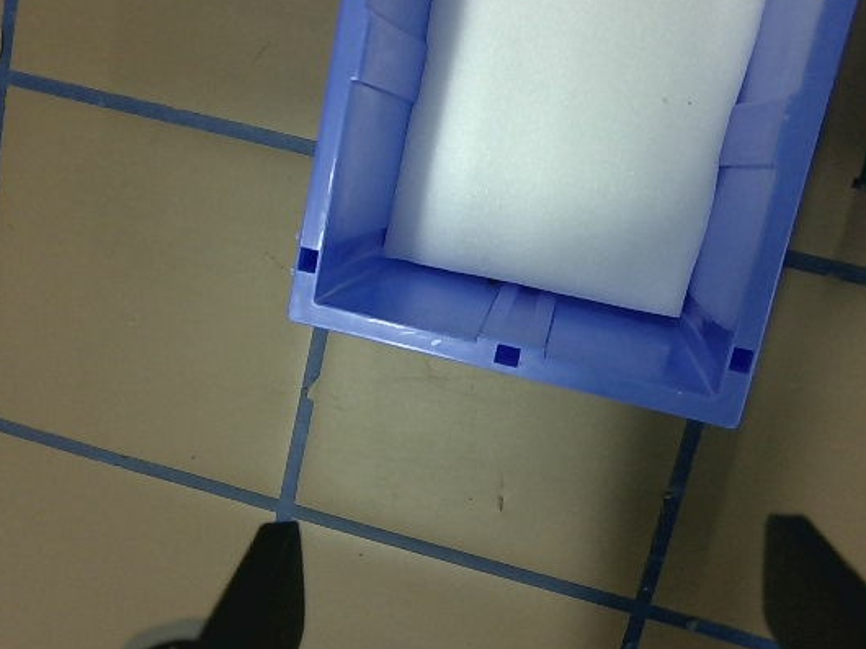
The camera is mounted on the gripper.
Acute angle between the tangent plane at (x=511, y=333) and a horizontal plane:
87 deg
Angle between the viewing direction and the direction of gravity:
17 deg
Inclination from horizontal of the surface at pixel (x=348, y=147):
86 deg
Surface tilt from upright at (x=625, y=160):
89 deg
